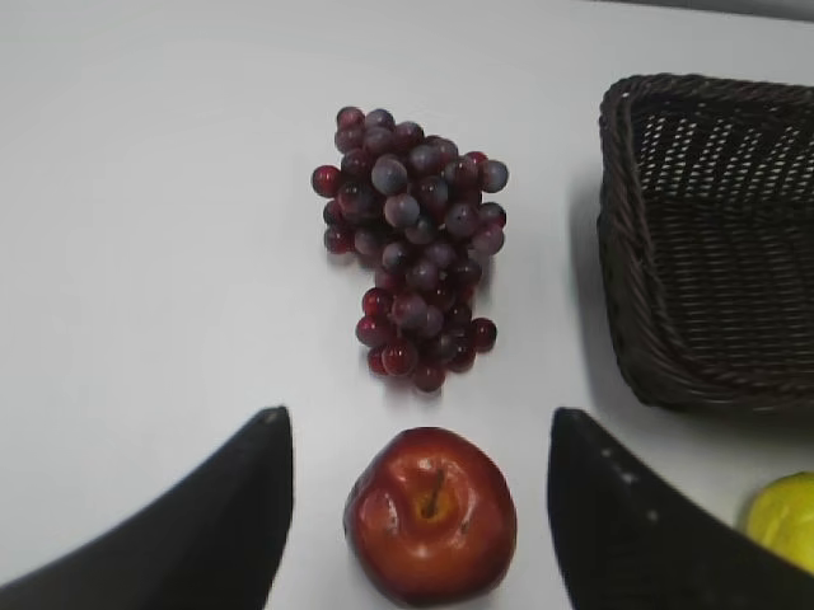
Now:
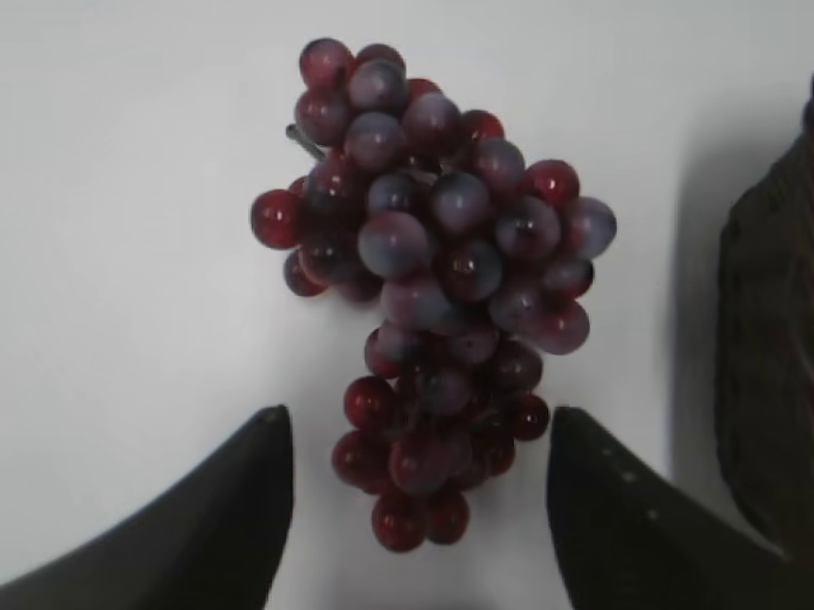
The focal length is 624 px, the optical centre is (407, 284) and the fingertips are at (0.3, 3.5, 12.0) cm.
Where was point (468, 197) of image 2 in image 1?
[427, 156]
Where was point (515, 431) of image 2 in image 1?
[475, 343]
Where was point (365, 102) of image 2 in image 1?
[372, 124]
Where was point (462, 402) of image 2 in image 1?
[433, 284]
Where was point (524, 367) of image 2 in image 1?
[470, 269]
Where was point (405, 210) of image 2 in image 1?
[395, 159]
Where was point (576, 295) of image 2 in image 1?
[496, 224]
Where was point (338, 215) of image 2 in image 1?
[359, 174]
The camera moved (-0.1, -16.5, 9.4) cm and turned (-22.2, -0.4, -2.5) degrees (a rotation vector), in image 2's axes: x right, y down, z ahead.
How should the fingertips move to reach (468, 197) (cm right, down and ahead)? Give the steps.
Same point in image 1: (427, 156)
Lens distortion: small
Without the rotation = (427, 156) rotated by (22.2, 0.4, 2.5) degrees = (448, -132)
Parallax in y = -132 - 197 = -329 px
Pixels from centre = -132 - 284 = -416 px
Depth = (focal length · move down - pixels from centre · move ahead) / parallax = (624 · (-16.5) - (-416) · 9.4) / (-329) = (-10296 - (-3910.4)) / (-329) = -6385.6 / (-329) = 19.4 cm
Right of the camera = (x - centre x) · depth / focal length = (468 - 407) · 19.4 / 624 = 1.9 cm
Down from the camera = (y - centre y) · depth / focal length = (197 - 284) · 19.4 / 624 = -2.7 cm
Offset = (right, down, depth) - fingertips = (1.9, -2.7, 19.4) - (0.3, 3.5, 12.0) = (1.6, -6.2, 7.4) cm
Between the fingers? no
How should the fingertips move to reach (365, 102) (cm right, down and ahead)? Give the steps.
Same point in image 1: (372, 124)
Lens distortion: small
Without the rotation = (372, 124) rotated by (22.2, 0.4, 2.5) degrees = (384, -181)
Parallax in y = -181 - 102 = -283 px
Pixels from centre = -181 - 284 = -465 px
Depth = (focal length · move down - pixels from centre · move ahead) / parallax = (624 · (-16.5) - (-465) · 9.4) / (-283) = (-10296 - (-4371)) / (-283) = -5925 / (-283) = 20.9 cm
Right of the camera = (x - centre x) · depth / focal length = (365 - 407) · 20.9 / 624 = -1.4 cm
Down from the camera = (y - centre y) · depth / focal length = (102 - 284) · 20.9 / 624 = -6.1 cm
Offset = (right, down, depth) - fingertips = (-1.4, -6.1, 20.9) - (0.3, 3.5, 12.0) = (-1.7, -9.6, 8.9) cm
Between the fingers? no
